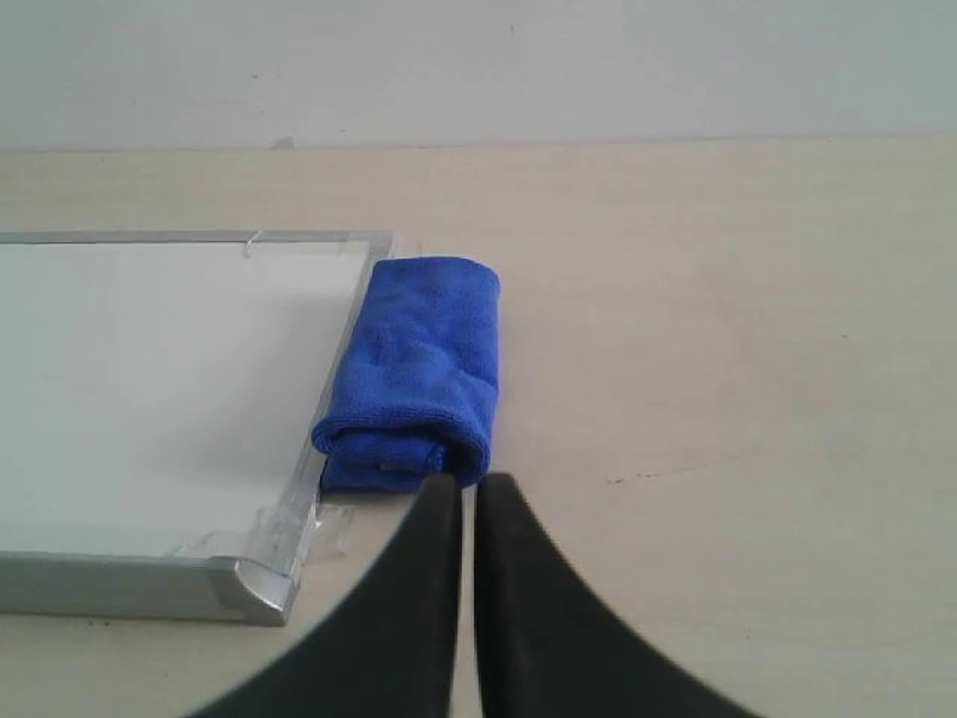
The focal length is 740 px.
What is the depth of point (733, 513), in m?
0.326
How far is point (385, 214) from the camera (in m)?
0.569
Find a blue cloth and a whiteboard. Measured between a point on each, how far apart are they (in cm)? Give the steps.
Blue cloth: pixel (416, 371), depth ≈ 36.4 cm
Whiteboard: pixel (150, 389), depth ≈ 41.2 cm
Offset in the image plane ≈ 15.2 cm
Depth offset = 41.2 − 36.4 = 4.8 cm
Distance = √(offset in the image plane² + depth offset²) = √(15.2² + 4.8²) = 15.9 cm
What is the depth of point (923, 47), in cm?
58.9
